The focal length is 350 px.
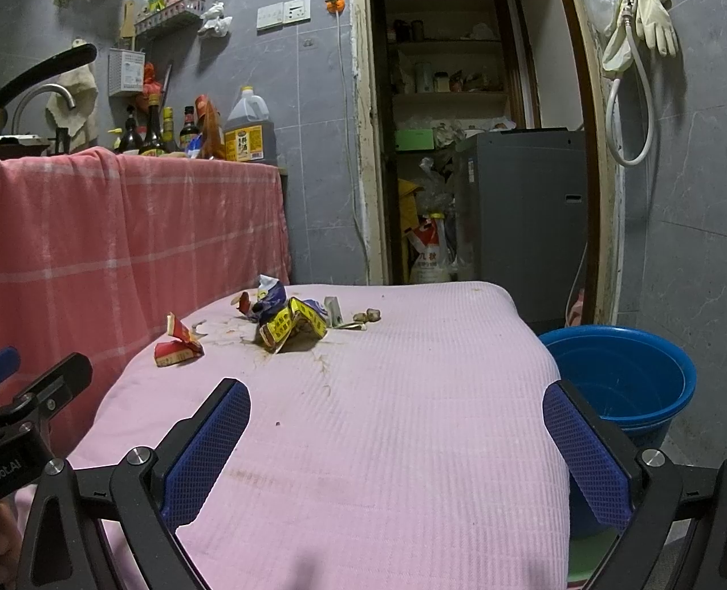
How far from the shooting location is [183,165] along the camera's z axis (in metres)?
0.475

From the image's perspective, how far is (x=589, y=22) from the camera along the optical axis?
2.102 feet

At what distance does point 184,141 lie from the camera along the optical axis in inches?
33.81

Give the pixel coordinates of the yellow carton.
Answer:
(290, 330)

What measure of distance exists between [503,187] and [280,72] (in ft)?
2.844

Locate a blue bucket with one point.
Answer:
(624,379)

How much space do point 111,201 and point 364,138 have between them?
0.696 meters

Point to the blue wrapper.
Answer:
(270, 296)

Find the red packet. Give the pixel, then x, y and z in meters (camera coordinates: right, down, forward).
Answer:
(176, 347), at (-0.193, 0.055, 0.322)

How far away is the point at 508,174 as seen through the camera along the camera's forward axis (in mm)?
1156

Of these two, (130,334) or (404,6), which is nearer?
(130,334)

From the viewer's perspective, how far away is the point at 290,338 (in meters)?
0.357

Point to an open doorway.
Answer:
(470, 128)

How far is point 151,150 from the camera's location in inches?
29.28

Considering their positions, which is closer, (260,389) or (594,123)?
(260,389)

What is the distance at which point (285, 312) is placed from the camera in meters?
0.325

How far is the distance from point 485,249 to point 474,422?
1.131 m

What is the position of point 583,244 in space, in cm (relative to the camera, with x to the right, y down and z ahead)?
(87.4, -19.6, 119.1)

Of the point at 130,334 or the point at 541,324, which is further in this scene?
the point at 541,324

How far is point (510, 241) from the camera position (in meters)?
1.229

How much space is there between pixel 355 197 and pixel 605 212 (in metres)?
0.739

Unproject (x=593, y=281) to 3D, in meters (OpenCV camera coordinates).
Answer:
(0.730, -0.038, 0.943)
